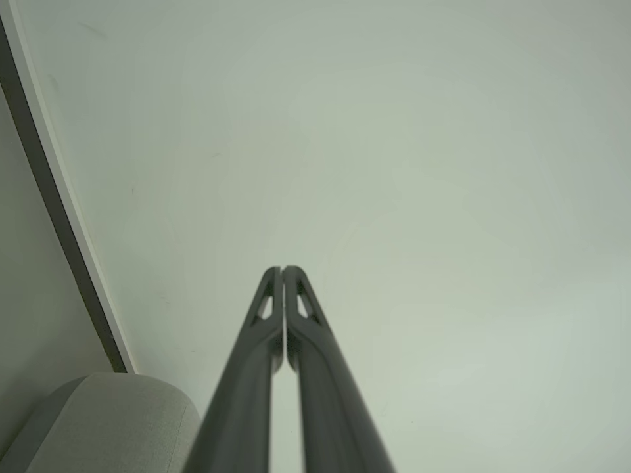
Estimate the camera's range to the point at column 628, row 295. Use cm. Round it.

85

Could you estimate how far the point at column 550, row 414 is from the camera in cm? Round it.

108

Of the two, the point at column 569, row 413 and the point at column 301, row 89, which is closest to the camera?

point at column 301, row 89

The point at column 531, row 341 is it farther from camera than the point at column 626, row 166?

yes

